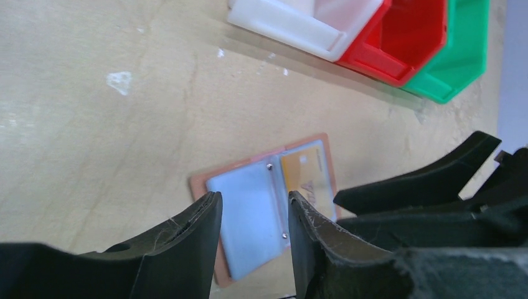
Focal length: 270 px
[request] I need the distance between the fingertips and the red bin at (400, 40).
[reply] 30.3 cm
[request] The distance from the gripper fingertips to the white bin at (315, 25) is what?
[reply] 16.7 cm
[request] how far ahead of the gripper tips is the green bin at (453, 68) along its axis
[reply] 26.8 cm
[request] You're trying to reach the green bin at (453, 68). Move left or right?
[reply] right
